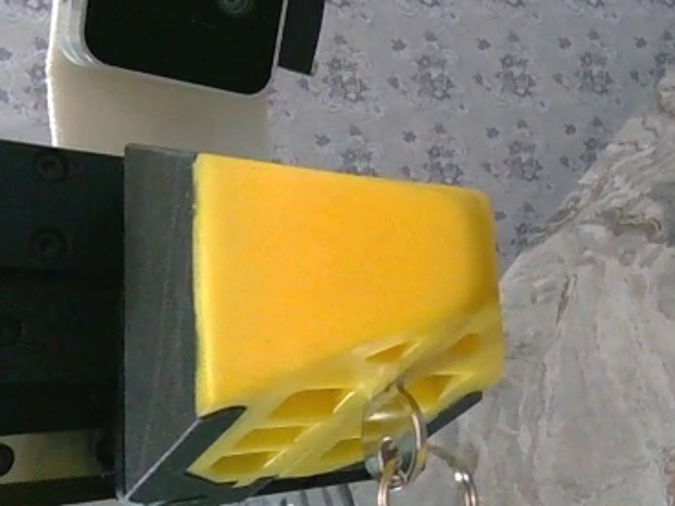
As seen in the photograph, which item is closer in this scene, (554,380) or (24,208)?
(24,208)

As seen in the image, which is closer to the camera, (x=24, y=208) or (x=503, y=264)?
(x=24, y=208)

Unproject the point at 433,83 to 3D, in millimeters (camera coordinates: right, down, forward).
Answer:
(92, -161, 682)

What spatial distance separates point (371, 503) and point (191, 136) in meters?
0.541

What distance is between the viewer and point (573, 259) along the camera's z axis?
595mm

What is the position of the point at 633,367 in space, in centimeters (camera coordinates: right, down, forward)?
(19.5, 7.6, 45.5)

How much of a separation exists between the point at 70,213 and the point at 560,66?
652mm

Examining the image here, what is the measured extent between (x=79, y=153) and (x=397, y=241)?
77 mm

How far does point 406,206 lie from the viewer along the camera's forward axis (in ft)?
0.262

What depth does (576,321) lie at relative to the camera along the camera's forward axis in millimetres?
538

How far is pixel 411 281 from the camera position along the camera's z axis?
78 mm

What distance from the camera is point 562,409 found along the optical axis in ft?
1.609

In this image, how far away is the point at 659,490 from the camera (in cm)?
38.0

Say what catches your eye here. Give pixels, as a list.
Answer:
- small metal key ring [428,497]

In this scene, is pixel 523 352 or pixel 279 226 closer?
pixel 279 226

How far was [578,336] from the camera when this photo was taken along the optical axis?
0.524 m

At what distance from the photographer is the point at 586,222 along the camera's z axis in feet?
2.010
